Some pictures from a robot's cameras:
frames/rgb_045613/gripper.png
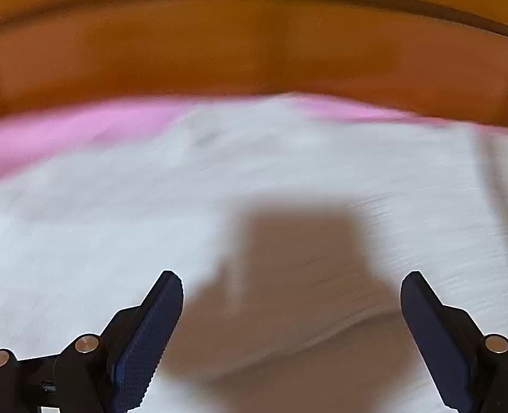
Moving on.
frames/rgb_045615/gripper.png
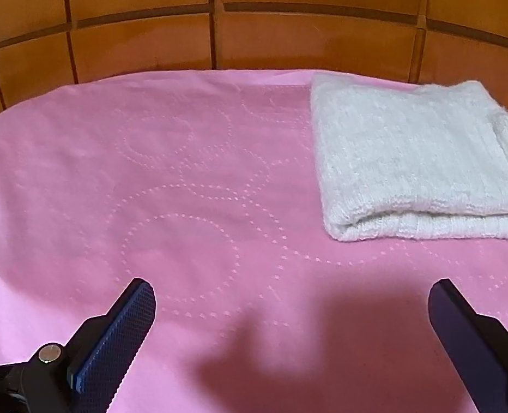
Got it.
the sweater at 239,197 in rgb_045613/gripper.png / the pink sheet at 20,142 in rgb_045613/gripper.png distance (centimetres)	26
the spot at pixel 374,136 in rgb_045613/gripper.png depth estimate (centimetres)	29
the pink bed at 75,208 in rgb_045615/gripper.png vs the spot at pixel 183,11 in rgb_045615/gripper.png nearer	pink bed at 75,208 in rgb_045615/gripper.png
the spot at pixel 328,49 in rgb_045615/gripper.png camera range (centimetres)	54
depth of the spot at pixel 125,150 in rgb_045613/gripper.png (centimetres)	27
